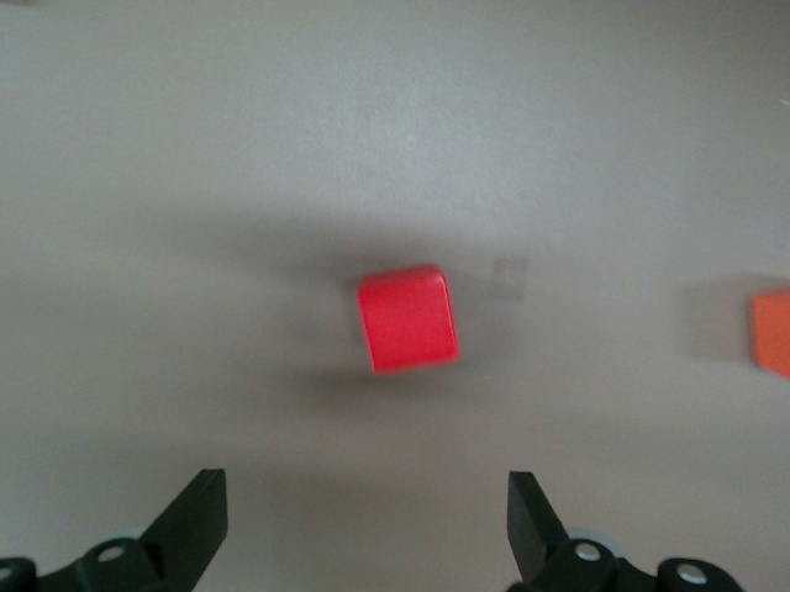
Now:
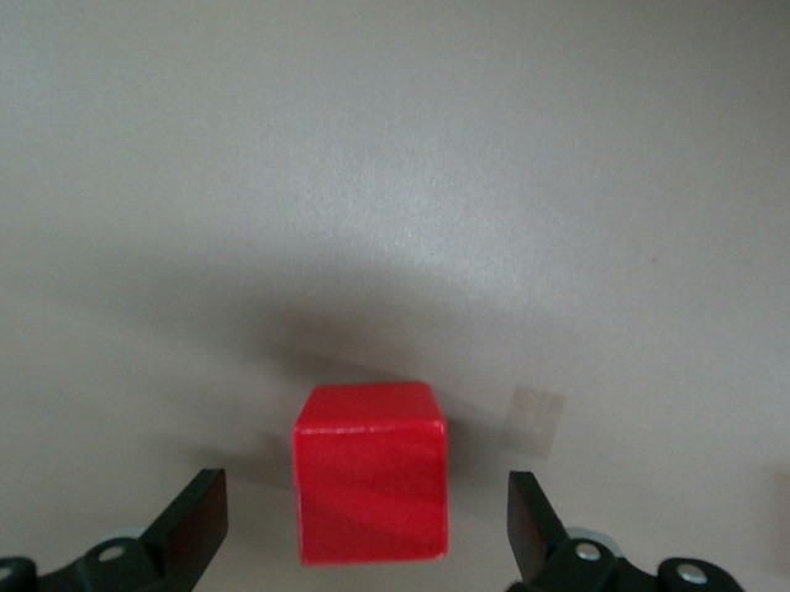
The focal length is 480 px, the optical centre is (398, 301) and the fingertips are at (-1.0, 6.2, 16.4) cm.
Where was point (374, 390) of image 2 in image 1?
[402, 272]
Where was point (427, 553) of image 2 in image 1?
[446, 356]
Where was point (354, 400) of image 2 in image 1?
[389, 275]
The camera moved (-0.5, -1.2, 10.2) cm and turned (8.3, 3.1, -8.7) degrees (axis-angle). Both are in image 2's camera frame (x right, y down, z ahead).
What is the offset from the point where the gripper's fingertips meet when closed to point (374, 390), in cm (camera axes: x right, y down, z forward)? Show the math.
Match in image 1: (402, 272)
Lens distortion: small
Corrected for the turn = (402, 272) rotated by (-8.3, -3.1, 8.7) degrees = (375, 340)
Shift in y = 340 - 390 = -50 px
Pixels from centre = 340 - 301 = 39 px
Depth = (focal length * move down - pixels from centre * move ahead) / shift = (480 * (-1.2) - 39 * 10.2) / (-50) = (-576 - 397.8) / (-50) = -973.8 / (-50) = 19.5 cm
Right of the camera = (x - centre x) * depth / focal length = (374 - 398) * 19.5 / 480 = -1.0 cm
Down from the camera = (y - centre y) * depth / focal length = (390 - 301) * 19.5 / 480 = 3.6 cm
Offset = (right, down, depth) - fingertips = (-1.0, 3.6, 19.5) - (-1.0, 6.2, 16.4) = (0.0, -2.6, 3.1) cm
Between the fingers? no
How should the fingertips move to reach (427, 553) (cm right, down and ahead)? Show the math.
Match in image 1: (446, 356)
Lens distortion: small
Corrected for the turn = (446, 356) rotated by (-8.3, -3.1, 8.7) degrees = (406, 432)
Shift in y = 432 - 553 = -121 px
Pixels from centre = 432 - 301 = 131 px
Depth = (focal length * move down - pixels from centre * move ahead) / shift = (480 * (-1.2) - 131 * 10.2) / (-121) = (-576 - 1336.2) / (-121) = -1912.2 / (-121) = 15.8 cm
Right of the camera = (x - centre x) * depth / focal length = (427 - 398) * 15.8 / 480 = 1.0 cm
Down from the camera = (y - centre y) * depth / focal length = (553 - 301) * 15.8 / 480 = 8.3 cm
Offset = (right, down, depth) - fingertips = (1.0, 8.3, 15.8) - (-1.0, 6.2, 16.4) = (2.0, 2.1, -0.6) cm
Between the fingers? no
